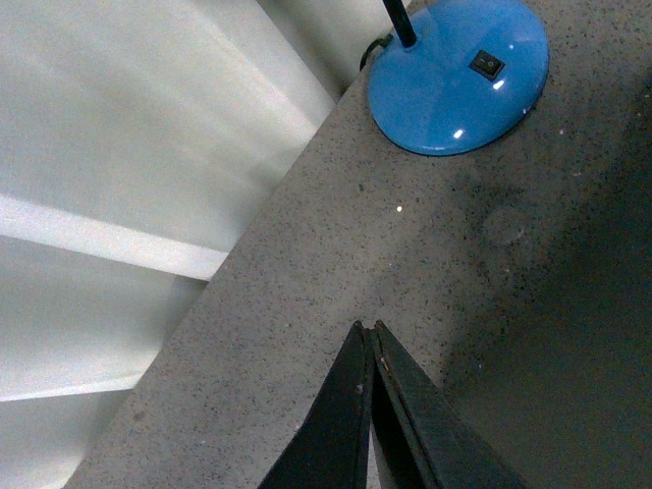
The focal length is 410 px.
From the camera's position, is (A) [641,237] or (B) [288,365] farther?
(B) [288,365]

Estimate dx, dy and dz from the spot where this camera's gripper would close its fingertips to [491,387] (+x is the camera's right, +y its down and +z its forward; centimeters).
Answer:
(9.7, 6.6, 15.6)

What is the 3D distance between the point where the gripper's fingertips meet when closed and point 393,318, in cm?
20.5

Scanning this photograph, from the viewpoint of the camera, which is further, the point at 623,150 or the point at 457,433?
the point at 623,150

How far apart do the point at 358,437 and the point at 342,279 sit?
26.4 centimetres

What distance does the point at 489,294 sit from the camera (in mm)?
274

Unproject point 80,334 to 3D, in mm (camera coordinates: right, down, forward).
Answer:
(-200, 69, 330)

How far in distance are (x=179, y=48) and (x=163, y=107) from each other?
4.9cm

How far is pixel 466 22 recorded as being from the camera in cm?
30.8

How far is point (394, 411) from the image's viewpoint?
74 millimetres

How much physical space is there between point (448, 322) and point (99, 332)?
285 millimetres

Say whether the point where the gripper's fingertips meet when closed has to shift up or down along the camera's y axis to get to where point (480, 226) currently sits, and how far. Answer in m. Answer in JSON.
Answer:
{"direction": "up", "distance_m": 0.038}

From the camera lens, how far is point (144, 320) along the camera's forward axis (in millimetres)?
374

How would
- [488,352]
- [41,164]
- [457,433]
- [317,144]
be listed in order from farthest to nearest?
1. [317,144]
2. [488,352]
3. [41,164]
4. [457,433]

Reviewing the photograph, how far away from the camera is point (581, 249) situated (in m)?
0.255

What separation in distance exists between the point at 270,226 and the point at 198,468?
8.57 inches

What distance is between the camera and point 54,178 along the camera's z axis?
0.238m

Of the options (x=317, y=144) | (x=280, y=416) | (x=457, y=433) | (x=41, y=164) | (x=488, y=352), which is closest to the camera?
(x=457, y=433)

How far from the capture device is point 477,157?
30.1 centimetres

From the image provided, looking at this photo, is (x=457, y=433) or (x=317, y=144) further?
(x=317, y=144)

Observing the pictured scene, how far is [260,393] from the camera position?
1.097 feet

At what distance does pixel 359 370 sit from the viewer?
79 mm

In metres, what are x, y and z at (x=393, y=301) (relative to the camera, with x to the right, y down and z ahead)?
(0.051, 0.038, 0.303)

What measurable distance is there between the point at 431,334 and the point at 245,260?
0.182 m

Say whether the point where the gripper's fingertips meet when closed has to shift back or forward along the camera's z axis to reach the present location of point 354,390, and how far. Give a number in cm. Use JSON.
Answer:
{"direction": "back", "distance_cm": 2.9}

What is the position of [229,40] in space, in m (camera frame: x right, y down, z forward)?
(-0.061, -0.134, 0.258)

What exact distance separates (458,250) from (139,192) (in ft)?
0.764
